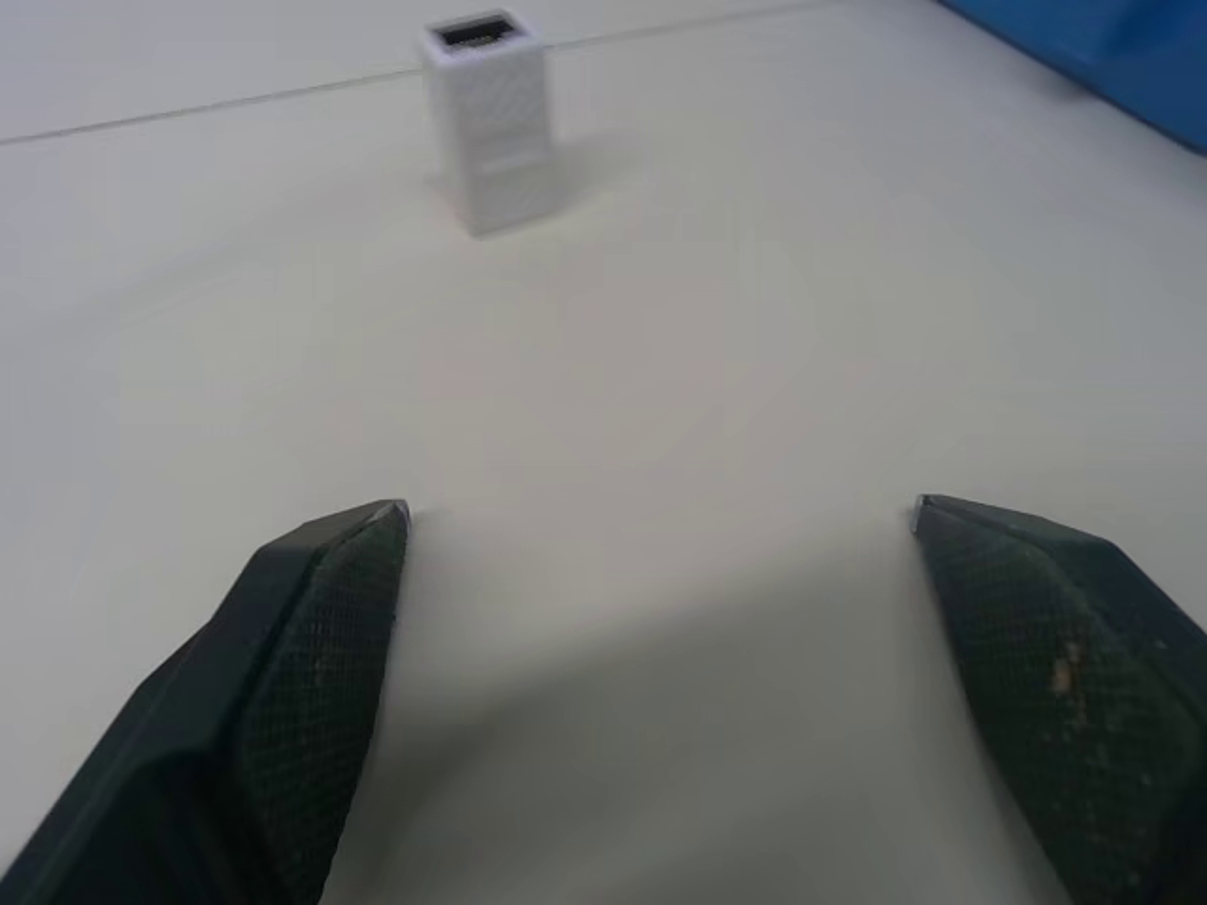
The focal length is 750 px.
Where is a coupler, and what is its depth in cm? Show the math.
Position in the image: (491, 115)
Endpoints: (440, 133), (549, 110)
Apparent size = √((549 − 440)² + (133 − 110)²) = 111 px
Actual size ≈ 2.0 cm
Distance = focal length × actual size ÷ apparent size = 750 × 2.0 ÷ 111 = 13.5 cm
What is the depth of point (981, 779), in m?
0.084
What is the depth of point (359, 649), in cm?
8.0
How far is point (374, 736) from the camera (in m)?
0.084
